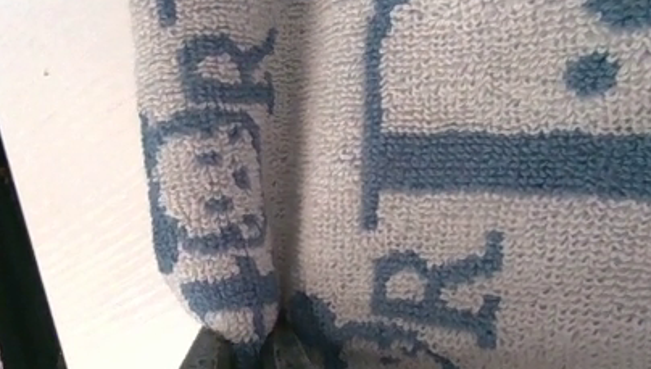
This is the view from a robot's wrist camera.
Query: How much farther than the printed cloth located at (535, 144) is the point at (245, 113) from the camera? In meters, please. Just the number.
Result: 0.022
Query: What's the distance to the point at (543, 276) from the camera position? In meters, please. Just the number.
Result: 0.110
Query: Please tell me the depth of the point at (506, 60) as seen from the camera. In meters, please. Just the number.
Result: 0.115
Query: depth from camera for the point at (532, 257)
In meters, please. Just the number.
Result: 0.111
